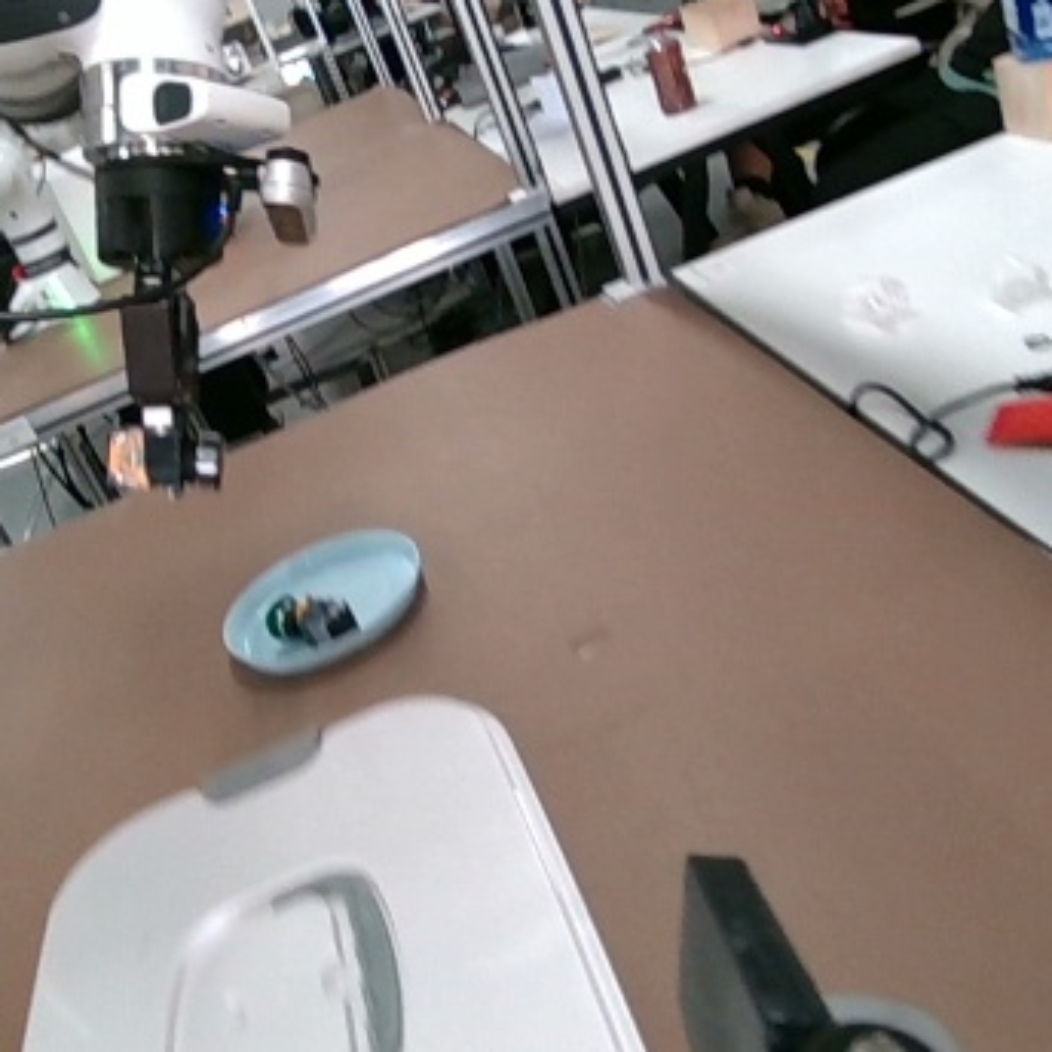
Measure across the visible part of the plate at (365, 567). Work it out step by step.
True span ≈ 18.1 cm
Opposite edges: (231, 650), (420, 556)
Span in pixels = sqrt((420 - 231)^2 + (650 - 556)^2) = 211 px
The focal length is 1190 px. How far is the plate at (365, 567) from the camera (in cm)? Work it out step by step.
Distance from the camera = focal length * true span / span in pixels = 1190 * 18.1 / 211 = 102.1 cm
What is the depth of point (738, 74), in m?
2.410
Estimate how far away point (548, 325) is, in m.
1.469
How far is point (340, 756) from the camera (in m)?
0.766
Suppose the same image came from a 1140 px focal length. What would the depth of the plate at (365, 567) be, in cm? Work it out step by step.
Distance from the camera = focal length * true span / span in pixels = 1140 * 18.1 / 211 = 97.8 cm
